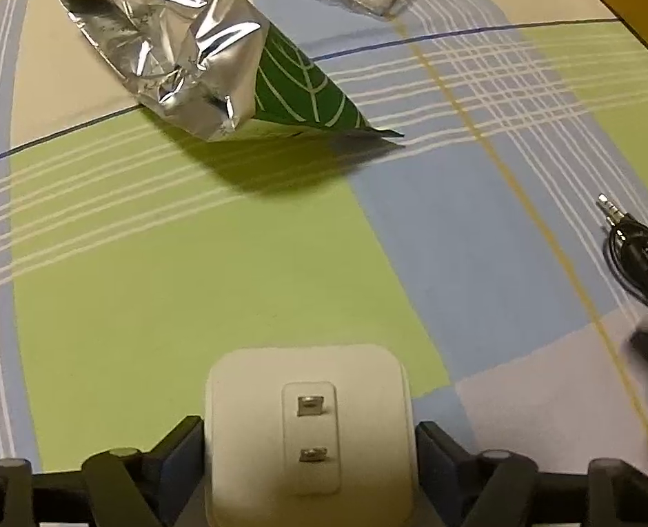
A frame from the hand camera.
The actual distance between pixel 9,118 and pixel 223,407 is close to 20.9 cm.
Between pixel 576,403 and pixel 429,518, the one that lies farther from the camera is pixel 576,403.
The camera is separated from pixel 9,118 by 23.2 cm.
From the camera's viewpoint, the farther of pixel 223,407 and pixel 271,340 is pixel 271,340.
